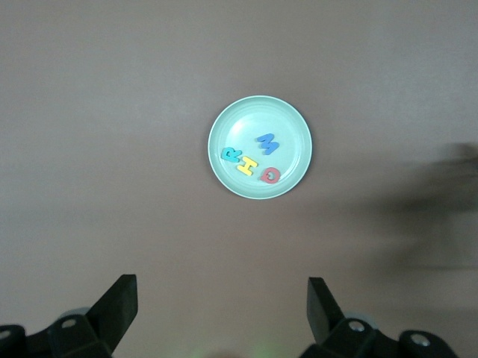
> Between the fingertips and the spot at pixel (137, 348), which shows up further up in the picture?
The fingertips.
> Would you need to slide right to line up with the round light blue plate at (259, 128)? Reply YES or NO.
YES.
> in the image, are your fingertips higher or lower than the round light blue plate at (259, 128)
Lower.
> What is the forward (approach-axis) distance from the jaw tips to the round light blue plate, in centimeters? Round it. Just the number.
42
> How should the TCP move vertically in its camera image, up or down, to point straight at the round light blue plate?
up
